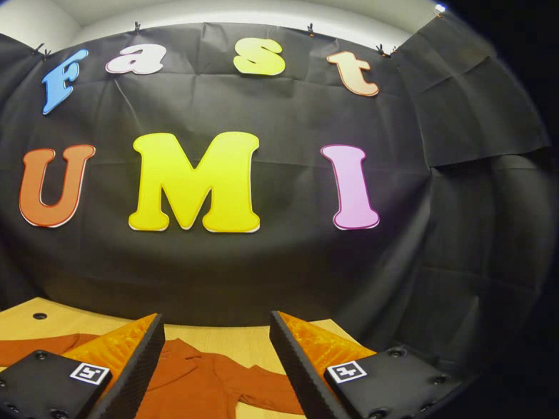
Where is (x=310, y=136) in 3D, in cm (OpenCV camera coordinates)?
(11.1, -25.9, 69.7)

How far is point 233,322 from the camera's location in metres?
0.64

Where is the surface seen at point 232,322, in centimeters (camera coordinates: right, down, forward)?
(-12.8, 40.8, 63.4)

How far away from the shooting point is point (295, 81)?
730mm

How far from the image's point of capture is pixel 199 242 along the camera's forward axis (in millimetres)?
561

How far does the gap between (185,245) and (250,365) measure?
398 mm

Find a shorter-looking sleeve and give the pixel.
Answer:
(270, 391)

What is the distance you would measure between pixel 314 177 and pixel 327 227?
16.6 cm

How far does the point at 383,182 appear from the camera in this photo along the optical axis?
72.2 centimetres

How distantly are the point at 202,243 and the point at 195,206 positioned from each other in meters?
0.11

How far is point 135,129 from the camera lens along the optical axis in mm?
544

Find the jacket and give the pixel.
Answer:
(188, 402)

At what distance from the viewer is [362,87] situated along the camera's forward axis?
0.80m

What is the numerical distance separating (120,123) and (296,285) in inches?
30.98

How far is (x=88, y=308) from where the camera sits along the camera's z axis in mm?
503

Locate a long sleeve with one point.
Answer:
(3, 347)

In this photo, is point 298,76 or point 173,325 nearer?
point 173,325

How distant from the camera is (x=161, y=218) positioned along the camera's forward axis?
53.9 cm

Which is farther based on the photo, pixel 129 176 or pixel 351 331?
pixel 351 331
